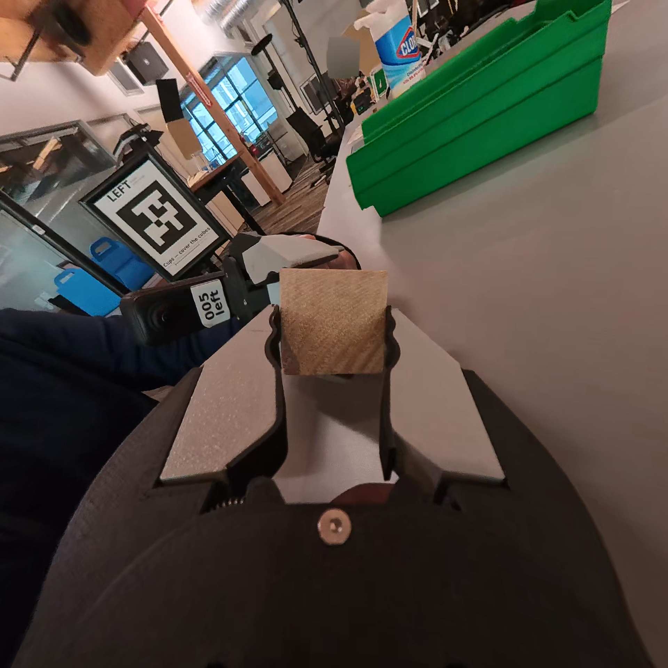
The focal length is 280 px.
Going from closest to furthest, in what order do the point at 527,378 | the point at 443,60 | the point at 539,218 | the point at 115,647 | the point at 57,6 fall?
the point at 115,647, the point at 527,378, the point at 539,218, the point at 443,60, the point at 57,6

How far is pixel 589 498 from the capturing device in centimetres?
12.2

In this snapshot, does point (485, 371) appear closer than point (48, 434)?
Yes

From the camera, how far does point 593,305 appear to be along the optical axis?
176 millimetres

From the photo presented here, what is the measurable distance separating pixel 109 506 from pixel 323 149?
4672 mm

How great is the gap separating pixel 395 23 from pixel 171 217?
0.75 meters

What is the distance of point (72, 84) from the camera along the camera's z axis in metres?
3.72

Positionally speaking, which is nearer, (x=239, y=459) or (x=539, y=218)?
(x=239, y=459)

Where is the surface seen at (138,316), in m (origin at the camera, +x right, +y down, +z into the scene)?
(-0.143, -0.013, 0.205)

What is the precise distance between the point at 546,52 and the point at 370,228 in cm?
25.2

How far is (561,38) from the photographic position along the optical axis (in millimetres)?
274

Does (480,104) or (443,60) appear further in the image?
(443,60)

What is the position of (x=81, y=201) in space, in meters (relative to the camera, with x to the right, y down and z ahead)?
(-0.693, -0.364, 0.771)

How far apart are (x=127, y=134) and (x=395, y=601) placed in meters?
2.27

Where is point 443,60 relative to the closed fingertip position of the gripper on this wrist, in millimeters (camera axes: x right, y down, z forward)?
(465, -1149, 1037)

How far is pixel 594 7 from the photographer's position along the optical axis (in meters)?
0.26

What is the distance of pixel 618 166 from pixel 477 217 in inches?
4.37

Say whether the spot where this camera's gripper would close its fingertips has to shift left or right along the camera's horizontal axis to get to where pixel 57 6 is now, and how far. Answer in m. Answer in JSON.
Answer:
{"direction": "left", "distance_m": 3.297}

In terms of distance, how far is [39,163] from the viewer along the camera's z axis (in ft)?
11.36

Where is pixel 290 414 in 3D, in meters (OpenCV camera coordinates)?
(-0.040, 0.075, 0.260)

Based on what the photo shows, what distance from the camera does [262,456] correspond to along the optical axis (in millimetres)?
68

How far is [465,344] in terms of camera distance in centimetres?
20.7

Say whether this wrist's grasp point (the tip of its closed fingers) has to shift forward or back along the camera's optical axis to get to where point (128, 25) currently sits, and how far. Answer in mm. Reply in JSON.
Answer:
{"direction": "forward", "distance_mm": 3497}

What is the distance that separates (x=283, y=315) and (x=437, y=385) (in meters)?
0.08

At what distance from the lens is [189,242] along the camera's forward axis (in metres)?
0.90

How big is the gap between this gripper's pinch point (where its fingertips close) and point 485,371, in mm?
113

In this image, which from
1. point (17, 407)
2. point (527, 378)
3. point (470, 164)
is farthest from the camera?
point (470, 164)
